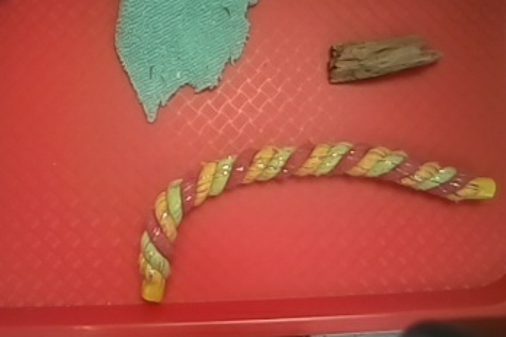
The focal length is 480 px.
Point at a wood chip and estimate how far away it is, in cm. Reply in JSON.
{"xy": [383, 61], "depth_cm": 26.8}
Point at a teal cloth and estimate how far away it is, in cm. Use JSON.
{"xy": [182, 13], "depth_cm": 26.9}
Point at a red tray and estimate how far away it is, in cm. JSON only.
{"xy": [208, 311], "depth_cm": 25.9}
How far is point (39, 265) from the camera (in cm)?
26.3
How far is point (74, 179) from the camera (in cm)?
26.6
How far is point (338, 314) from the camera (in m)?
0.26
